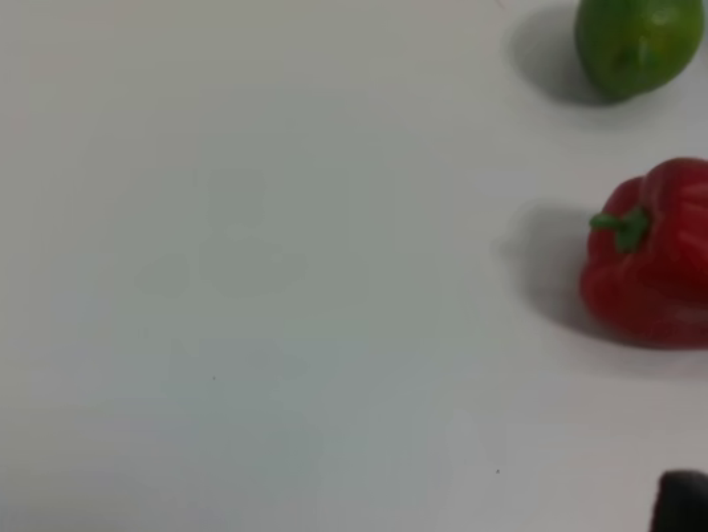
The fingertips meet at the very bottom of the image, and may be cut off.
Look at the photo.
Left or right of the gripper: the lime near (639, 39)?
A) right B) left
A
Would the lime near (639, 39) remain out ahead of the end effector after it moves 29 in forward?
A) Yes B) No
B
